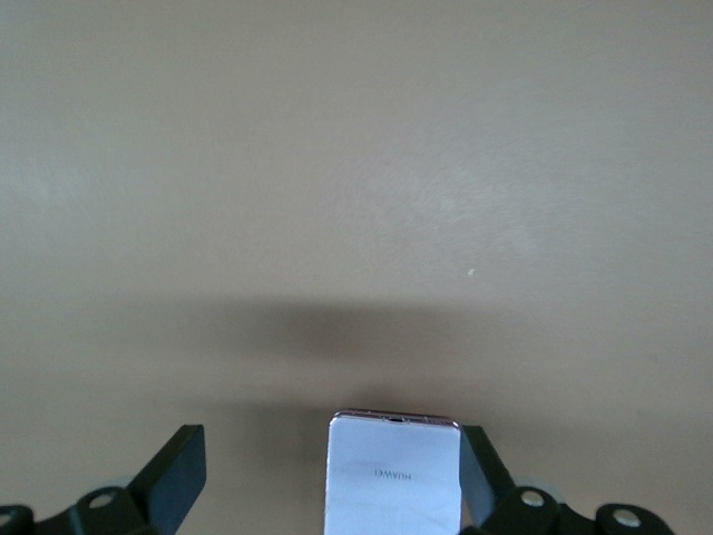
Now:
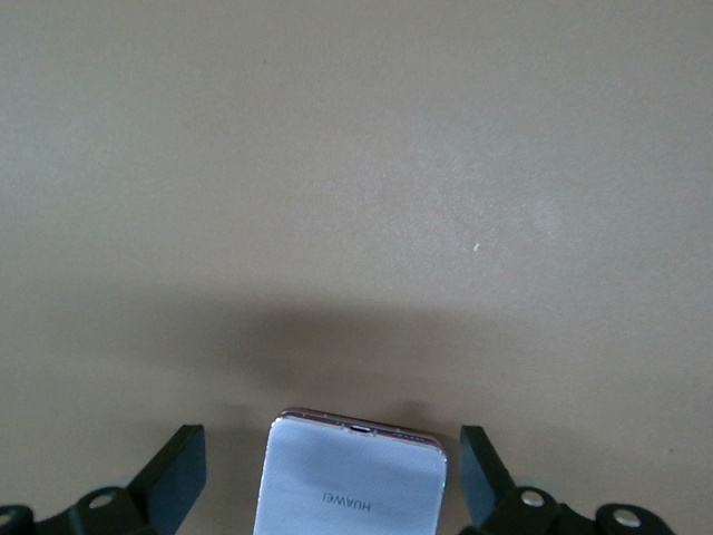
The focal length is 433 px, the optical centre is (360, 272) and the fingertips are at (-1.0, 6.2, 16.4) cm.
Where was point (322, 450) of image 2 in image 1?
[370, 438]
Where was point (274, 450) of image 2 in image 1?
[335, 442]
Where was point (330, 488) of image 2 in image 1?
[379, 466]
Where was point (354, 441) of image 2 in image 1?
[394, 429]
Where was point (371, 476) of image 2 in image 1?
[409, 454]
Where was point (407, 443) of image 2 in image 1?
[433, 427]
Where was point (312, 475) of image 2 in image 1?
[364, 457]
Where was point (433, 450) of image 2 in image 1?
[454, 430]
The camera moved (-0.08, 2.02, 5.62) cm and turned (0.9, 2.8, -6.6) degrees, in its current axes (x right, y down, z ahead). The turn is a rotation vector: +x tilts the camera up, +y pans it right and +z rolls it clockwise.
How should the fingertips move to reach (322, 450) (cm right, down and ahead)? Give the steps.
In image 1: (370, 438)
Lens distortion: small
Corrected for the turn = (370, 438) rotated by (-0.9, -2.8, 6.6) degrees = (329, 445)
Parallax in x = 329 − 322 = 7 px, too small to triangulate
Estimated depth ≈ 17.3 cm
Right of the camera = (x − centre x) × depth ÷ focal length = (322 − 360) × 17.3 ÷ 433 = -1.5 cm
Down from the camera = (y − centre y) × depth ÷ focal length = (450 − 272) × 17.3 ÷ 433 = 7.1 cm
Offset = (right, down, depth) − fingertips = (-1.5, 7.1, 17.3) − (-1.0, 6.2, 16.4) = (-0.5, 0.9, 0.9) cm
Would the fingertips close on that exact spot? maybe
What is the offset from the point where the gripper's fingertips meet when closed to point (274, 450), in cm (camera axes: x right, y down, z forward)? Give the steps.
In image 1: (335, 442)
Lens distortion: small, but the point shifts too little to triangulate reliably
Estimated depth ≈ 17.4 cm
Right of the camera = (x − centre x) × depth ÷ focal length = (274 − 360) × 17.4 ÷ 433 = -3.5 cm
Down from the camera = (y − centre y) × depth ÷ focal length = (450 − 272) × 17.4 ÷ 433 = 7.2 cm
Offset = (right, down, depth) − fingertips = (-3.5, 7.2, 17.4) − (-1.0, 6.2, 16.4) = (-2.5, 1.0, 1.0) cm
Would the fingertips close on that exact spot? maybe
